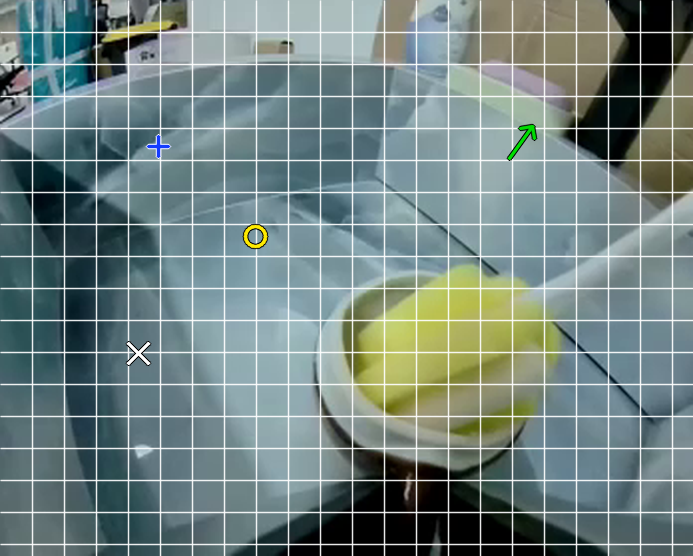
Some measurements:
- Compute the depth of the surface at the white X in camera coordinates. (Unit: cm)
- 17.0 cm
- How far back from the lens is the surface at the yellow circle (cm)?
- 26.5 cm
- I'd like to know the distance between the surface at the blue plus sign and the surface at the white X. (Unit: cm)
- 15.7 cm
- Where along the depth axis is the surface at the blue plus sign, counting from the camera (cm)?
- 22.3 cm
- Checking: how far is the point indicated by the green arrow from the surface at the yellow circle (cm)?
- 24.0 cm
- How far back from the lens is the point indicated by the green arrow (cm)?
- 19.8 cm
